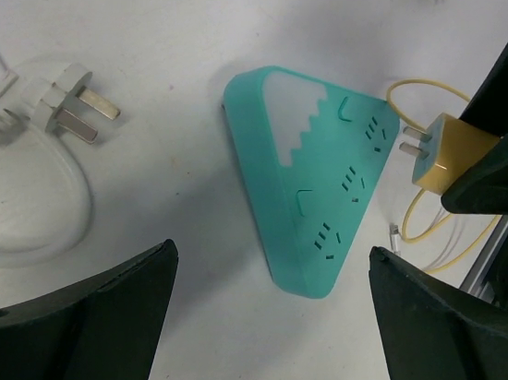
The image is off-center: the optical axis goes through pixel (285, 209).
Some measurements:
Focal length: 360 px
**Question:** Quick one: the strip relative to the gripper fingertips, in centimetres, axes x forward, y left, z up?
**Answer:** 4.9, -1.4, 3.1

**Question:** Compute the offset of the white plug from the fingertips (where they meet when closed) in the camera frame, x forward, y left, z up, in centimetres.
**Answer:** 0.6, 8.8, 6.5

